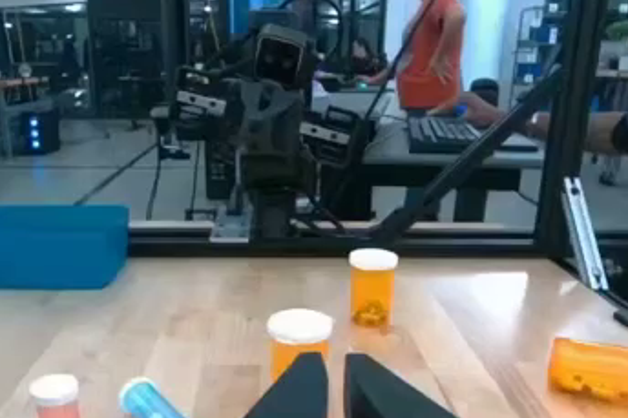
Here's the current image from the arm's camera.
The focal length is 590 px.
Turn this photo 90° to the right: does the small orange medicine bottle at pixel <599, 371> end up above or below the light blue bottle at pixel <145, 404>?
below
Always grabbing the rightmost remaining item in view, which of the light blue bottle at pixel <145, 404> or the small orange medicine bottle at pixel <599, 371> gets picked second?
the light blue bottle
